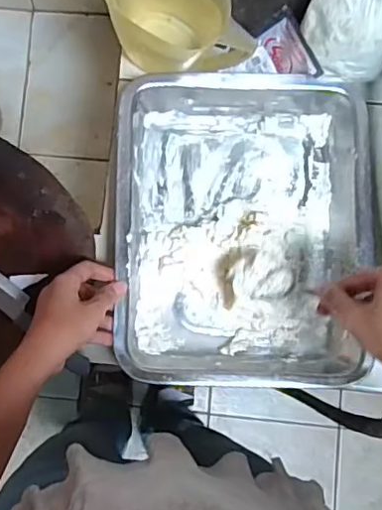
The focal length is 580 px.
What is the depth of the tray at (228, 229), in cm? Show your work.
Endpoints: (243, 73), (243, 386)
Real size ≈ 30.5 cm
Size in pixels = 386 - 73 = 313 px
Depth = focal length * real size / size in pixels = 580 * 30.5 / 313 = 56.5 cm
